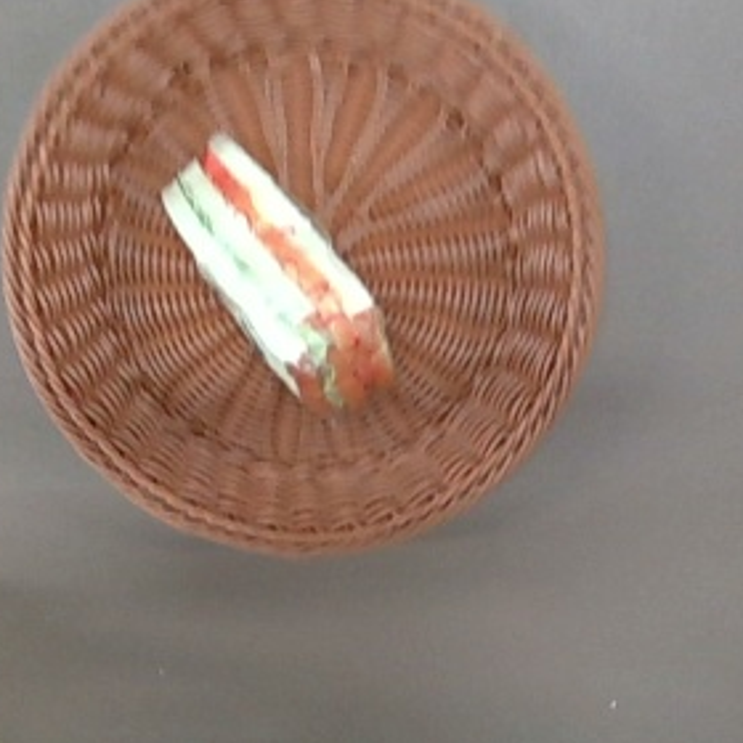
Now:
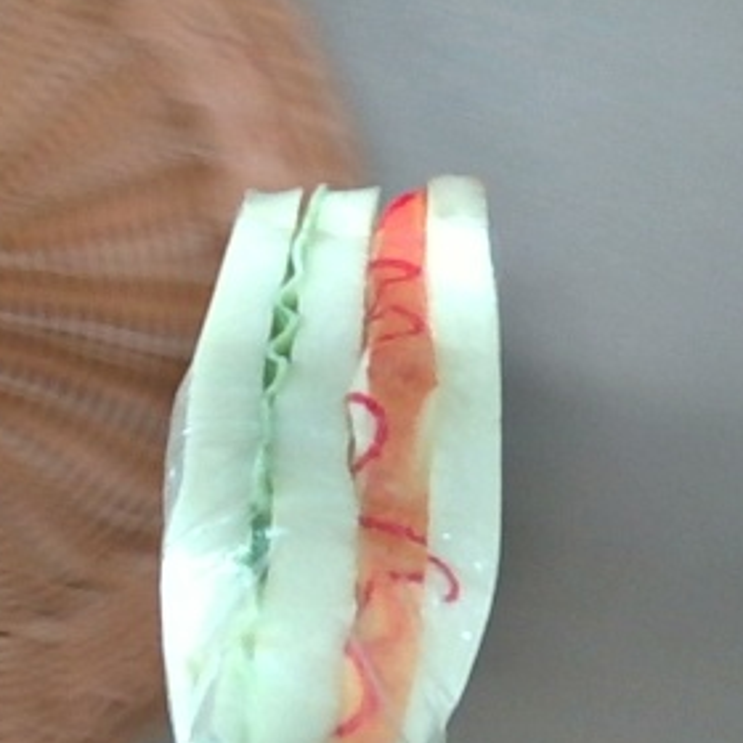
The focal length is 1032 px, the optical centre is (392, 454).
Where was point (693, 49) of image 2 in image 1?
[710, 4]
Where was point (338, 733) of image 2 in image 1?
moved
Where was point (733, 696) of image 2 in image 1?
out of view
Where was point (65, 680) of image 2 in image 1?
[467, 443]
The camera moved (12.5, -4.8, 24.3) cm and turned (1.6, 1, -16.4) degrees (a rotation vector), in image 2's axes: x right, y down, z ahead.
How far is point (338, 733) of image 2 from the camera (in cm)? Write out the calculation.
Same point in image 1: it moved, so can't triangulate
Depth ~ 12.7 cm
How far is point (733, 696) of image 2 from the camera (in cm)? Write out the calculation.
Same point in image 1: out of view, so can't triangulate
Depth ~ 33.2 cm
